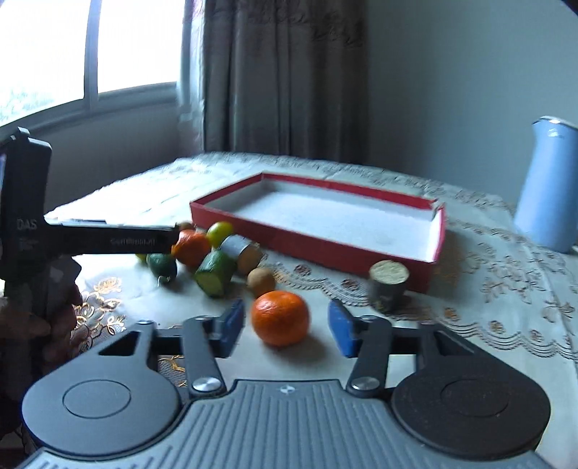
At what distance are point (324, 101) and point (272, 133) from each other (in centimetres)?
38.4

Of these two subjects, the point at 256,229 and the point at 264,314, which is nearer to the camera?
the point at 264,314

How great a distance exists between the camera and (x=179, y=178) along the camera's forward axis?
599 mm

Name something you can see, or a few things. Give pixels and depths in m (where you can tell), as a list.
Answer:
- green cucumber chunk (216, 272): 0.231 m
- blue jug (549, 188)
- small brown fruit (261, 279): 0.235 m
- red box (314, 241): 0.271 m

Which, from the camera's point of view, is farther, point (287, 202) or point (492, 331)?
point (287, 202)

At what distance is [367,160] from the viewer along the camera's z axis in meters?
1.360

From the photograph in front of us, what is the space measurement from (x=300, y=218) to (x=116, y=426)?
36.2cm

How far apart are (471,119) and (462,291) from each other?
101.4 cm

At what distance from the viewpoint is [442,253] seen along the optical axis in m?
0.305

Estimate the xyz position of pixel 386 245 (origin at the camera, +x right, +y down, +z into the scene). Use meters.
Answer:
(0.123, 0.007, 0.319)

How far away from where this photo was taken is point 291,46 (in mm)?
880

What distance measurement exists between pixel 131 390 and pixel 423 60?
138.3cm

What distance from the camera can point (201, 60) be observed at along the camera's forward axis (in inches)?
29.29

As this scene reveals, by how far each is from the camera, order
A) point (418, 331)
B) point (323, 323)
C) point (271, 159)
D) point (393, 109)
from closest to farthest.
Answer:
point (418, 331), point (323, 323), point (271, 159), point (393, 109)

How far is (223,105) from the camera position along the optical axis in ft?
2.812

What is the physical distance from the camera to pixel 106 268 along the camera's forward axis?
0.269m

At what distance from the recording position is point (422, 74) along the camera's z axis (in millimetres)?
947

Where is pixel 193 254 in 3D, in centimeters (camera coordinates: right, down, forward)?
(-9.6, 1.4, 26.6)
